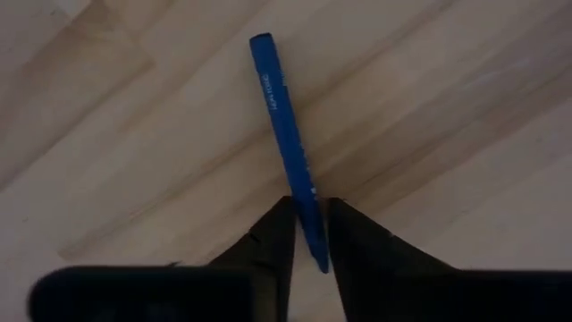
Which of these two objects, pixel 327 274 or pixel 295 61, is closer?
pixel 295 61

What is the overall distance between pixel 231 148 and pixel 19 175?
0.077m

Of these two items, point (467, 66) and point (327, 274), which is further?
point (327, 274)

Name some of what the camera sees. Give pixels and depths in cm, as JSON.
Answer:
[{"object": "blue pen", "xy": [283, 131], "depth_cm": 9.1}]

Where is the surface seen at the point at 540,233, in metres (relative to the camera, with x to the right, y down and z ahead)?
(0.096, 0.027, 0.108)

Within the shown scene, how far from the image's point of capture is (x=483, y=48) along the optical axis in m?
0.091

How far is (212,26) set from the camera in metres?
0.089

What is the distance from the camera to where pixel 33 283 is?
0.115m

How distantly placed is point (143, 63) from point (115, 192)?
47 mm

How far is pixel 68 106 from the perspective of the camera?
0.315 feet

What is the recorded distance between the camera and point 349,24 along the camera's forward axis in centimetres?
8.9

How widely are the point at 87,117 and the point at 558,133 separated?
16.0 cm

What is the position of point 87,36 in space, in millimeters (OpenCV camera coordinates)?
(-63, -40, 90)

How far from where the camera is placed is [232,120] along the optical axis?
0.097 meters

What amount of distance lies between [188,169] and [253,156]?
0.93 inches

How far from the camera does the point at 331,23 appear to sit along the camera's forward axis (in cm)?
8.9

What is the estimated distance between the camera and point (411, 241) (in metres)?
0.109
